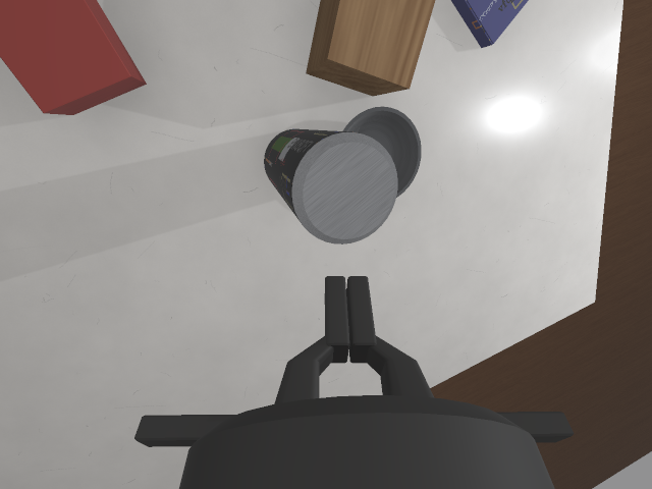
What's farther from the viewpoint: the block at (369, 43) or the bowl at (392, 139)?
The bowl.
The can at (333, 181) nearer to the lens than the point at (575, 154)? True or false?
True.
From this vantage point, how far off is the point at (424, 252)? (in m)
0.334 m.
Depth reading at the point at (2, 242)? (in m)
0.222 m.
